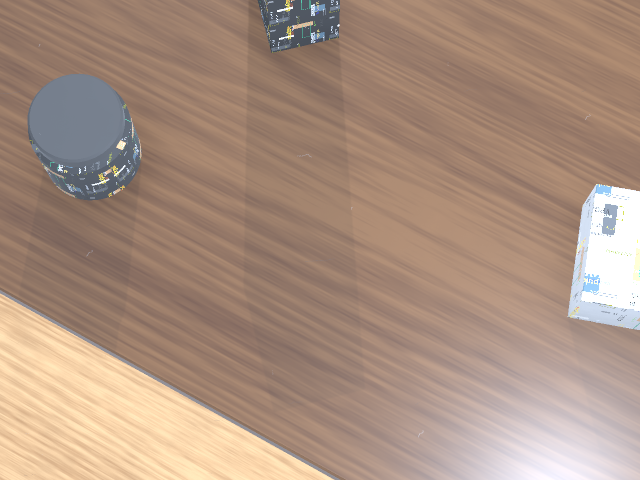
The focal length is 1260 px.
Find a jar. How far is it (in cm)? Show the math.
Location: (84, 136)
Edge pixels: (55, 79), (113, 194)
Apparent span = √((113 − 55)² + (194 − 79)²) = 129 px
Real span ≈ 11.5 cm
Depth = focal length × real span / apparent span = 1260 × 11.5 / 129 = 112.3 cm
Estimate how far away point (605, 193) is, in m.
1.059
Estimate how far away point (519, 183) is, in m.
1.126
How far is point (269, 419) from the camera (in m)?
1.065
